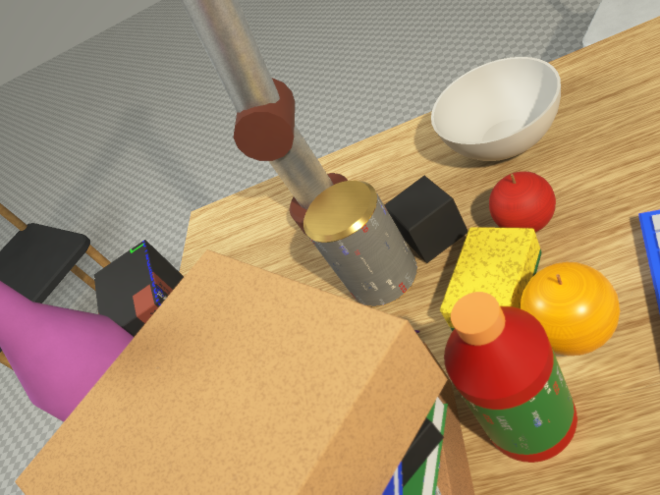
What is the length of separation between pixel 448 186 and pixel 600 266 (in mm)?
201

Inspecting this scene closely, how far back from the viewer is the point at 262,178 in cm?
250.5

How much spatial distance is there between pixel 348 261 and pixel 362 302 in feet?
0.23

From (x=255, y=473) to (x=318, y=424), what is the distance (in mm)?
36

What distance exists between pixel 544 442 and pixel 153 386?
261 mm

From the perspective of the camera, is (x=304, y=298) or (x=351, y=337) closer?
(x=351, y=337)

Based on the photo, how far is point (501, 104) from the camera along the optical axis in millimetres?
683

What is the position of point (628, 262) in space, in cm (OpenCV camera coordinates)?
(25.2, 1.3, 49.5)

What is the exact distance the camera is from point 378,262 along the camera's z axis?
0.55 metres

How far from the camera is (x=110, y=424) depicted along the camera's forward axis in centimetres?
34.3

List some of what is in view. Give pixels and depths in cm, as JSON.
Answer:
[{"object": "bottle", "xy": [510, 378], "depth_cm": 35.9}, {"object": "bowl", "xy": [498, 108], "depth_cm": 68.4}, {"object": "block", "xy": [426, 218], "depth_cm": 56.5}, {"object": "can", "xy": [360, 243], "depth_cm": 52.5}]

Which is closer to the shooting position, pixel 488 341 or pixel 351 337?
pixel 351 337

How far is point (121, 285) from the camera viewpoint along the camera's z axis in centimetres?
55.2

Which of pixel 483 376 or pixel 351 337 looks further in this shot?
pixel 483 376

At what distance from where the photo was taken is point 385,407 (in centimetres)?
29.5

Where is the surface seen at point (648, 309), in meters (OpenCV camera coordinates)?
(0.251, 0.049, 0.460)

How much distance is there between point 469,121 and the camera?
27.04 inches

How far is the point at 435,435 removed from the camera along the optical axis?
344 mm
